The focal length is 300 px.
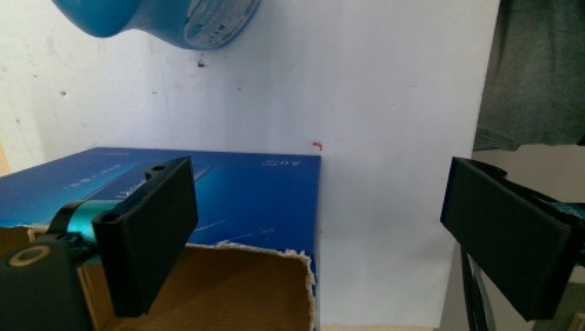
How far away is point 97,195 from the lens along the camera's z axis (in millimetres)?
199

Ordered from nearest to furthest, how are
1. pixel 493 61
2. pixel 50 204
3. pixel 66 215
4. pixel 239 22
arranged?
pixel 66 215 → pixel 50 204 → pixel 239 22 → pixel 493 61

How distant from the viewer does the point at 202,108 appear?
29.5cm

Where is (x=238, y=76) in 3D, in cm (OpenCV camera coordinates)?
(-5.1, -8.4, 28.1)

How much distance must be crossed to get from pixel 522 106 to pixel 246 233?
0.36m

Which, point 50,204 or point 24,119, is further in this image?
point 24,119

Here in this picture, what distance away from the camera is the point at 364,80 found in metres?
0.27

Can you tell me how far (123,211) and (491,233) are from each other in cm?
9.6

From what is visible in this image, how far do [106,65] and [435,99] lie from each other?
0.31 m

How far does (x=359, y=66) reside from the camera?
0.876 ft

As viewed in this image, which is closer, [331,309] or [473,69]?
[473,69]

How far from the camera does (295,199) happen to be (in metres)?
0.20

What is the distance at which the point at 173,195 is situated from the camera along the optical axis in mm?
90

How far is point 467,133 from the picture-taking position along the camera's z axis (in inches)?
10.82

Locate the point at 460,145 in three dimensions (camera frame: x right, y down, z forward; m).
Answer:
(0.157, -0.019, 0.279)

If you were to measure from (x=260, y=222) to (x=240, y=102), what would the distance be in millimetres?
154

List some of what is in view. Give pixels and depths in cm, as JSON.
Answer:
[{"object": "bottle", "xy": [166, 18], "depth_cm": 15.6}, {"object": "cardboard box", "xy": [236, 200], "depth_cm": 19.7}]

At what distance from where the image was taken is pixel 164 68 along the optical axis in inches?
11.28
